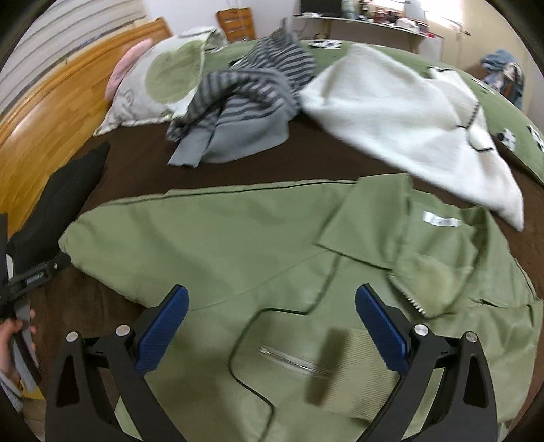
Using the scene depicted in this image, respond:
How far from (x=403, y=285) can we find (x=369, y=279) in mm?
40

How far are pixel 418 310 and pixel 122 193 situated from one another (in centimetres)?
53.8

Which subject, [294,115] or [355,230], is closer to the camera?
[355,230]

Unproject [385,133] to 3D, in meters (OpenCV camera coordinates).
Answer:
(0.211, -0.168, 0.314)

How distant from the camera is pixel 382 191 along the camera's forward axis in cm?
23.9

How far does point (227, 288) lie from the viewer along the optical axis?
21.2 cm

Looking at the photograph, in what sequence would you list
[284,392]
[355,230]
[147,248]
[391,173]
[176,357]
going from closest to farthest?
[284,392], [176,357], [355,230], [147,248], [391,173]

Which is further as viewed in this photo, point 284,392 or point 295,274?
point 295,274

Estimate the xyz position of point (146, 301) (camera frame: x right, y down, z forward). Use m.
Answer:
(-0.146, 0.090, 0.205)

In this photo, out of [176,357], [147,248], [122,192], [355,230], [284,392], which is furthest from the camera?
[122,192]

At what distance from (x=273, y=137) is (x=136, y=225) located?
28.2 cm

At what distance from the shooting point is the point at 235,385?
158mm

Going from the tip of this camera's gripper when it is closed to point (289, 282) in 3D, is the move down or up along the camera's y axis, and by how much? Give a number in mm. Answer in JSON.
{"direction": "down", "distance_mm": 23}

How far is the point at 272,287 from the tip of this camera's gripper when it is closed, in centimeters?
8.7

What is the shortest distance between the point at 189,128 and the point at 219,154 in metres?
0.10

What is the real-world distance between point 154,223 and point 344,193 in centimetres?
27.1

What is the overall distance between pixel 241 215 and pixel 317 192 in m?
0.10

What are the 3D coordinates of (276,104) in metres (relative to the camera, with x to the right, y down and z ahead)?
(0.010, -0.200, 0.306)

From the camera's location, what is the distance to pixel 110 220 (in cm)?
29.7

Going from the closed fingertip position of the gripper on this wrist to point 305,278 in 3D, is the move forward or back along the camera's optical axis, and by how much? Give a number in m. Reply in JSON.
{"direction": "forward", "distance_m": 0.083}

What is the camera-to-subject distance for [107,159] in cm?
48.3

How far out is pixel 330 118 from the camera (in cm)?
35.3

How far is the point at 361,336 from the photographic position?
0.16 metres

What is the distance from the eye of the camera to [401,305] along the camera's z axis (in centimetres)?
17.9

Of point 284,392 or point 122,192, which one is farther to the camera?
point 122,192

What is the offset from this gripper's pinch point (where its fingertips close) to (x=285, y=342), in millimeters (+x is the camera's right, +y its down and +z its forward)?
(14, 76, 50)

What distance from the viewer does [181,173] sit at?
0.36m
